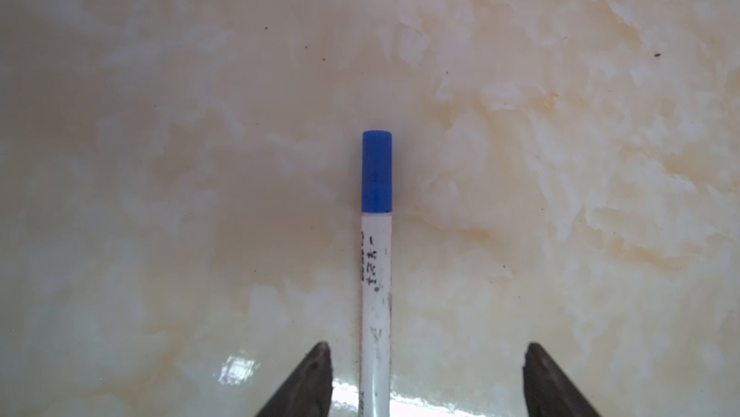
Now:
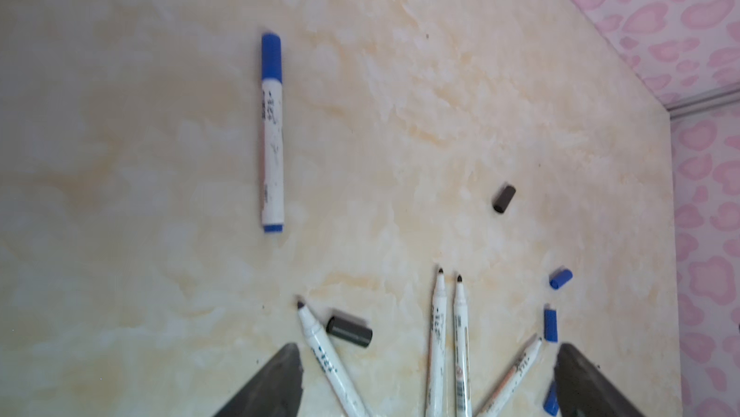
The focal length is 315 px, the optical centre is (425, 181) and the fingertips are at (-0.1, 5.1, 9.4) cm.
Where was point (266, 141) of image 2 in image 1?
[364, 322]
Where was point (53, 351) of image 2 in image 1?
out of view
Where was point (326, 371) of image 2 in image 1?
out of view
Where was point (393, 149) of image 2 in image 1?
[576, 288]
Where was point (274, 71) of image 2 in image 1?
[380, 194]
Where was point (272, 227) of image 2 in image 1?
out of view
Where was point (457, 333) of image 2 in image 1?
out of view
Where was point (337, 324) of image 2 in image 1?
out of view
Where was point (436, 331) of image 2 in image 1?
out of view
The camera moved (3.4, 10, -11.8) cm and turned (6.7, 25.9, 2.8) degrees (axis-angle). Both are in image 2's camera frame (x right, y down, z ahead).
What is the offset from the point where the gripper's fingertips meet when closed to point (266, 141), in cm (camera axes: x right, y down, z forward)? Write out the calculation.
Match in image 1: (364, 322)
Lens distortion: small
With the camera's turn undone = (364, 322) rotated by (-6.7, -25.9, -2.8) degrees = (188, 417)
Disparity in y = 417 − 141 = 276 px
Pixels from centre = 417 − 181 = 236 px
Depth = (focal length × move down − pixels from centre × move ahead) / disparity = (315 × 10 − 236 × (-11.8)) / 276 = (3150 − (-2784.8)) / 276 = 5934.8 / 276 = 21.5 cm
Right of the camera ≈ -10.9 cm
Down from the camera ≈ -2.5 cm
From the fingertips = (right, down, depth) − fingertips = (-10.9, -2.5, 21.5) − (-0.1, 5.1, 9.4) = (-10.8, -7.6, 12.1) cm
Would closing now pinch that exact spot? no
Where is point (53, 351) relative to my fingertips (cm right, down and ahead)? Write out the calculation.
Match in image 1: out of view, so can't triangulate
Depth ≈ 16.1 cm
Right of the camera ≈ -19.1 cm
Down from the camera ≈ 8.1 cm
From the fingertips = (right, down, depth) − fingertips = (-19.1, 8.1, 16.1) − (-0.1, 5.1, 9.4) = (-19.0, 3.0, 6.7) cm
Would closing now pinch that exact spot? no
